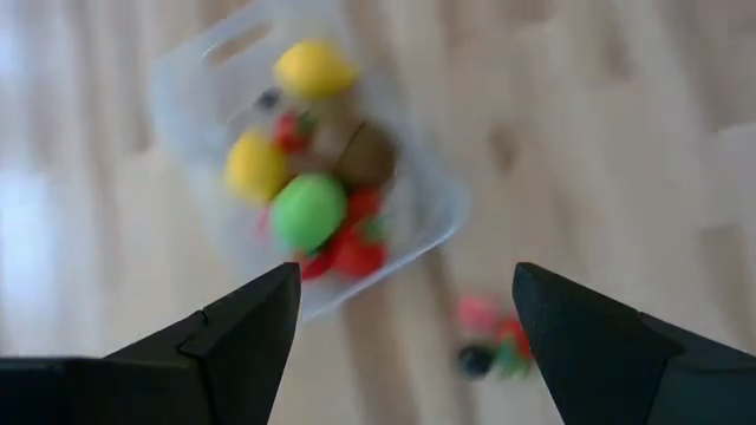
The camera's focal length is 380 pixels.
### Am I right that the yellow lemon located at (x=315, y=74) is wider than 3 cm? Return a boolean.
True

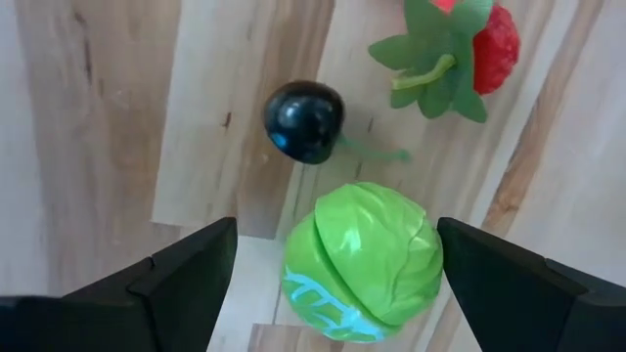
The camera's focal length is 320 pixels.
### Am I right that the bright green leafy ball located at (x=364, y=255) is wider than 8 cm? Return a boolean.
False

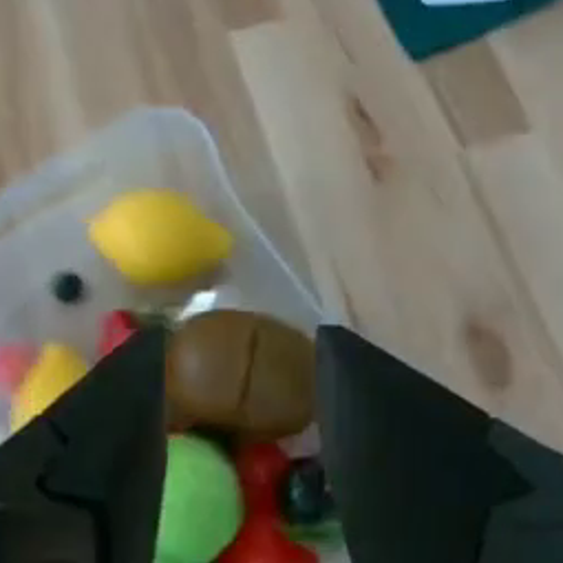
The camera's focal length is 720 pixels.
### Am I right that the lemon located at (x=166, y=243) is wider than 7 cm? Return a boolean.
False

